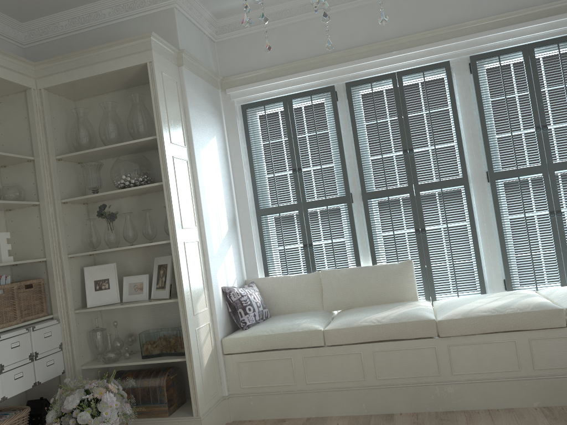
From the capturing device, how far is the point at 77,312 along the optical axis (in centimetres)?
363

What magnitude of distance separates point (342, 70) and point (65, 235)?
8.58 feet

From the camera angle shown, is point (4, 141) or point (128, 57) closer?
point (128, 57)

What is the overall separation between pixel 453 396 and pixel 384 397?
1.49 feet

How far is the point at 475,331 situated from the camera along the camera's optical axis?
10.6 ft

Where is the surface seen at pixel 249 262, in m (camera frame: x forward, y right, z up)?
(4.45, -0.31, -0.45)

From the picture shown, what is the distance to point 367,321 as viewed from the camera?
3469mm

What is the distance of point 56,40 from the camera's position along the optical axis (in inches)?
159

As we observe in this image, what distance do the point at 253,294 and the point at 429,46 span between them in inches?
98.3

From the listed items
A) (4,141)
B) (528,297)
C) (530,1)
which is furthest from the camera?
(530,1)

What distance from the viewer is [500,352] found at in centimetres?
321

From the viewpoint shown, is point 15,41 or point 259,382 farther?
point 15,41

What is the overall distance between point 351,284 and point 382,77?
1.75 meters

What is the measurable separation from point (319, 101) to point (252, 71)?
66 cm

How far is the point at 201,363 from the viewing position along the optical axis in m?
3.41

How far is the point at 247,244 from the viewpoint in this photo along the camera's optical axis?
176 inches

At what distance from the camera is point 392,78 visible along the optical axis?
162 inches

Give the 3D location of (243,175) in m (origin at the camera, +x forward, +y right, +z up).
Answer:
(4.47, -0.37, 0.34)

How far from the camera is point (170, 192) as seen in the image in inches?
131

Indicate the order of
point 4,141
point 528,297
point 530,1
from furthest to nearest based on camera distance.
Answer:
point 530,1
point 4,141
point 528,297

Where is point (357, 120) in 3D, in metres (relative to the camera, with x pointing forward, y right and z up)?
(4.26, 0.65, 0.80)

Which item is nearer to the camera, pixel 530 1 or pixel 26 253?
pixel 26 253

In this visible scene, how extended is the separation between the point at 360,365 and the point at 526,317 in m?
1.13
